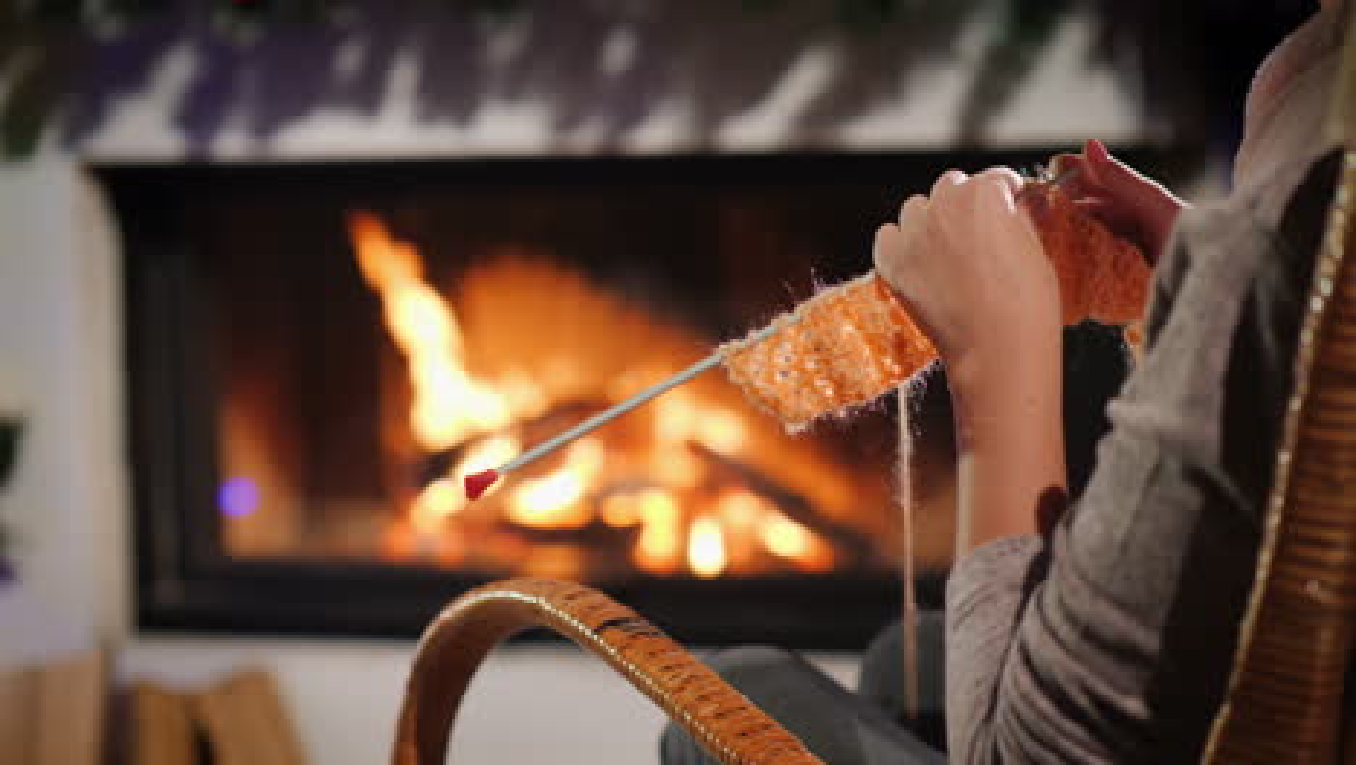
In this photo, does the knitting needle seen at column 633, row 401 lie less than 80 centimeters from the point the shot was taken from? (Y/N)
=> N
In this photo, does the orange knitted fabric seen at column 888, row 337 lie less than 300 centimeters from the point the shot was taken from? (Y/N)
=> Y
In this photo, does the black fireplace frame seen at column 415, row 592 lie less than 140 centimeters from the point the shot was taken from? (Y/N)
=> N
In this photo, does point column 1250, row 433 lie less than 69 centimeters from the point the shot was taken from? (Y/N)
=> N
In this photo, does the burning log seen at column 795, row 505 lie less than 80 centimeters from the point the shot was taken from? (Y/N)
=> N
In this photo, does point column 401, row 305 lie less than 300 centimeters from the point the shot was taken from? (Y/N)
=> Y
